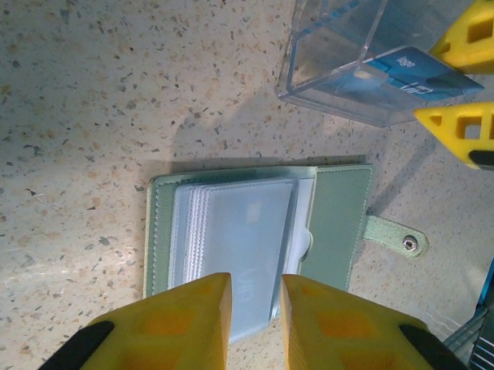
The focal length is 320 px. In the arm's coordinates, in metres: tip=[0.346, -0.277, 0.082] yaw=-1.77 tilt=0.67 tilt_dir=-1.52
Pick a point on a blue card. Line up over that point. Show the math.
Blue card: pixel (414, 73)
Going straight down, the gripper lands at: (173, 219)
Offset right in the picture: about 0.107 m
Offset up in the picture: about 0.060 m
Picture right, in the arm's axes = (cos(yaw), sin(yaw)) = (cos(-1.77), sin(-1.77)) = (-0.198, -0.980)
Picture up, in the arm's axes = (-sin(yaw), cos(yaw)) = (0.980, -0.198)
Move = offset right * picture right + offset up * picture up = 0.107 * (-0.198, -0.980) + 0.060 * (0.980, -0.198) = (0.038, -0.117) m
New position = tip + move = (0.346, -0.277) + (0.038, -0.117) = (0.384, -0.394) m
Distance to move = sqrt(0.038^2 + (-0.117)^2) = 0.123 m
Lined up to begin with (within 0.02 m)? 0.123 >= 0.02, so no
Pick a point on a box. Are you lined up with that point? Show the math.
Box: pixel (349, 53)
Going straight down, the gripper lands at: (173, 219)
Offset right in the picture: about 0.118 m
Offset up in the picture: about 0.072 m
Picture right, in the arm's axes = (cos(yaw), sin(yaw)) = (cos(-1.77), sin(-1.77)) = (-0.198, -0.980)
Picture up, in the arm's axes = (-sin(yaw), cos(yaw)) = (0.980, -0.198)
Move = offset right * picture right + offset up * picture up = 0.118 * (-0.198, -0.980) + 0.072 * (0.980, -0.198) = (0.047, -0.130) m
New position = tip + move = (0.346, -0.277) + (0.047, -0.130) = (0.393, -0.407) m
Distance to move = sqrt(0.047^2 + (-0.130)^2) = 0.138 m
Lined up (within 0.02 m)? 0.138 >= 0.02, so no
